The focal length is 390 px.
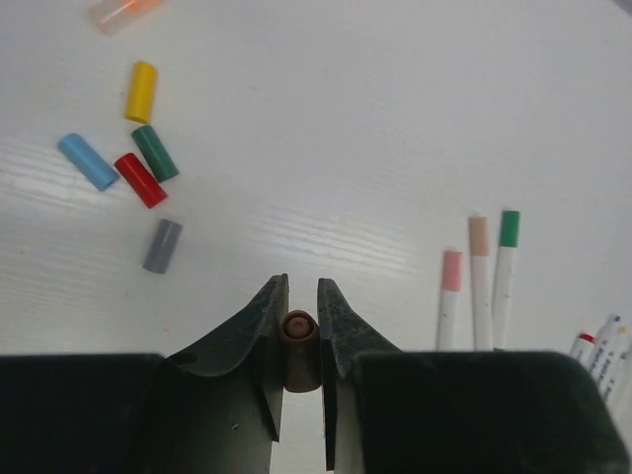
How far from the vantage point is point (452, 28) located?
290 mm

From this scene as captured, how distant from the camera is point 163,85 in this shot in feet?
0.713

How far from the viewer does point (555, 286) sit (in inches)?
13.91

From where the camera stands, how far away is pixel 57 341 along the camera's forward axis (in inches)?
8.12

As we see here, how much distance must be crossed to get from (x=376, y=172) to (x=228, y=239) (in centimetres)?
11.3

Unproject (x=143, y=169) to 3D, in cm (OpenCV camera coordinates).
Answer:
(-9.6, -4.0, 21.2)

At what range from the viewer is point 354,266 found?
10.70 inches

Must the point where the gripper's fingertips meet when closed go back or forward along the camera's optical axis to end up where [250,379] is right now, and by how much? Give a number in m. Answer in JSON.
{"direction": "back", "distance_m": 0.082}

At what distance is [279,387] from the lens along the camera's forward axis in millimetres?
113

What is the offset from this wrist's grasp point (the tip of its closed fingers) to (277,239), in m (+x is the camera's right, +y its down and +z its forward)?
(-0.020, -0.018, 0.100)

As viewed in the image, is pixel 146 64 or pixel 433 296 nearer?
pixel 146 64

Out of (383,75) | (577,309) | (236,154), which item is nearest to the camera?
(236,154)

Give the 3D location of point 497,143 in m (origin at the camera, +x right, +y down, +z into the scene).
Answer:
(0.146, -0.081, 0.315)

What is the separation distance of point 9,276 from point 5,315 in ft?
0.066

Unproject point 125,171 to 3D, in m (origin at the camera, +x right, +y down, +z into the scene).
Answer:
(-0.104, -0.038, 0.207)

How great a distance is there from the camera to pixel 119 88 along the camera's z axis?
0.209 meters

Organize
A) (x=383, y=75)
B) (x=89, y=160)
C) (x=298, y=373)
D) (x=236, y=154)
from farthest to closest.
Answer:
(x=383, y=75) → (x=236, y=154) → (x=89, y=160) → (x=298, y=373)

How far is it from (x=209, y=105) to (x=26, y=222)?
0.381ft

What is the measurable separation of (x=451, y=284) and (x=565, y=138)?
17.9cm

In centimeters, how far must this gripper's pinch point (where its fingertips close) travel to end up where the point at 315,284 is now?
11.3

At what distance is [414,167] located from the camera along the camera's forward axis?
0.285 meters

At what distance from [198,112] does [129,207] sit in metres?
0.068

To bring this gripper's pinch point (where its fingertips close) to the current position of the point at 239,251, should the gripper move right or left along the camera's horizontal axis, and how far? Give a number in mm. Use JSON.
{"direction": "left", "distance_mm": 44}

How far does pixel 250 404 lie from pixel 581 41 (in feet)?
1.398

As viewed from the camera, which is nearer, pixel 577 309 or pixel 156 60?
pixel 156 60

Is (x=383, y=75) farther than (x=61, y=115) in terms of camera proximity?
Yes

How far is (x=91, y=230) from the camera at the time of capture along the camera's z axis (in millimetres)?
209
